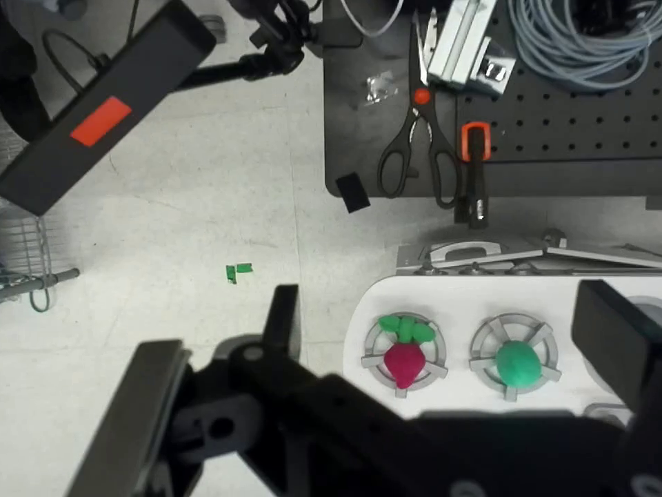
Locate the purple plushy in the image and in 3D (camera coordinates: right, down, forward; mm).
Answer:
[405,364], at (116, 180, 784)

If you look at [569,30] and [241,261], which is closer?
[569,30]

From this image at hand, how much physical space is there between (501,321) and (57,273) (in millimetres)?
1214

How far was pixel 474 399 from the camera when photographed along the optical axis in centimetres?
82.2

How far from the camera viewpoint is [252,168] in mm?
1326

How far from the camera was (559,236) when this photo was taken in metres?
0.923

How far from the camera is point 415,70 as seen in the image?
20.44 inches

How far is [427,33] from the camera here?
0.504m

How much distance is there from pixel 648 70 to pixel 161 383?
536 millimetres

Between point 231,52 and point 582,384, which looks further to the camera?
point 231,52

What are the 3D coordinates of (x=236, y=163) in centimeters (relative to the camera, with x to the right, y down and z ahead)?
(-24.7, -22.3, 133.3)

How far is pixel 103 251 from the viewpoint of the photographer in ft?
4.702

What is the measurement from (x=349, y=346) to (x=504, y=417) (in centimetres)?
76.8

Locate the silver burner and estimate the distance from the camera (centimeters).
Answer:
(436, 369), 80.7 centimeters

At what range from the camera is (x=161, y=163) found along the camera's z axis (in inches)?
53.97

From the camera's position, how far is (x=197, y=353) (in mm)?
1412

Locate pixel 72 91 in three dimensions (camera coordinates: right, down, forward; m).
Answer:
(-0.691, -0.420, 1.380)

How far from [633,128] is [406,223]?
802 millimetres

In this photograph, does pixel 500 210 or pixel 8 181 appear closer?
pixel 8 181

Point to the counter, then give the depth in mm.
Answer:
(457, 330), 815 mm
